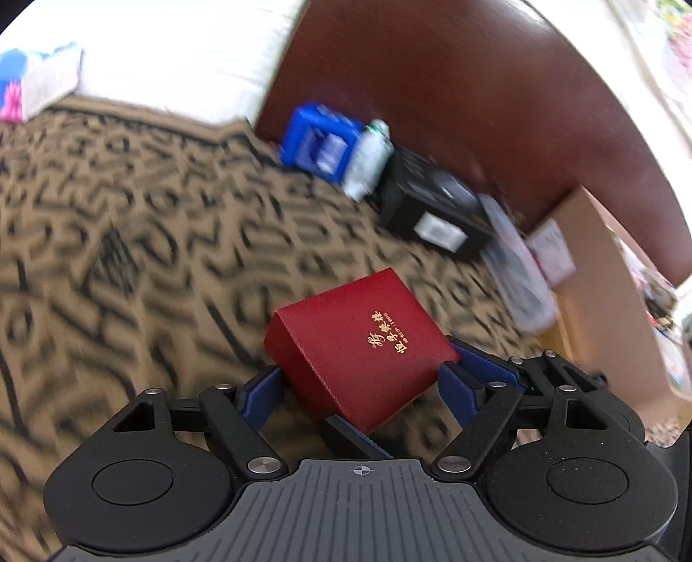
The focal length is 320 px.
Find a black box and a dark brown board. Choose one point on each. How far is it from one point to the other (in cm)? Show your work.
Black box: pixel (433, 212), depth ~ 25.3 cm
Dark brown board: pixel (454, 87), depth ~ 25.3 cm
Gap in the image plane ~ 13.4 cm
Depth gap = 25.3 - 25.3 = 0.0 cm
Total distance = sqrt(gap in the image plane**2 + depth gap**2) = sqrt(13.4**2 + 0.0**2) = 13.4 cm
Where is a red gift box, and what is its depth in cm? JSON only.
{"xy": [359, 342], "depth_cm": 14.2}
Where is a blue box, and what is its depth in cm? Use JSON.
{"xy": [320, 143], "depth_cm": 24.9}
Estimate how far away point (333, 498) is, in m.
0.051
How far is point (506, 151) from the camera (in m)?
0.303
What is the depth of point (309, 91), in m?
0.259
